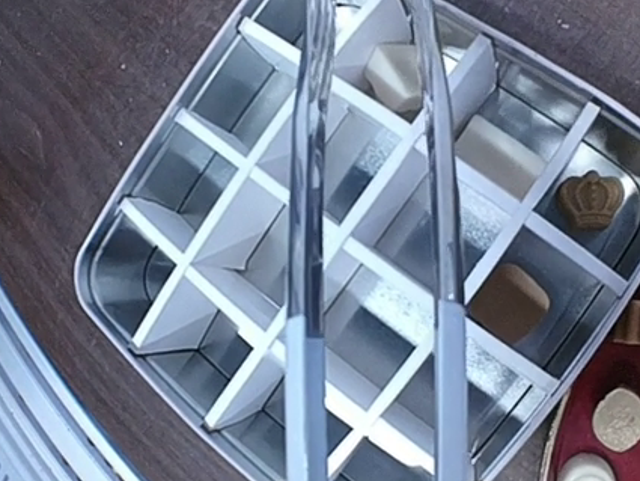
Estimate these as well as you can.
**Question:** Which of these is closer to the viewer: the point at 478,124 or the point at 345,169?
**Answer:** The point at 478,124.

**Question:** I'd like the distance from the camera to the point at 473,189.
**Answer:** 16.6 centimetres.

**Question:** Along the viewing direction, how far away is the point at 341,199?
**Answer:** 22.7 centimetres.

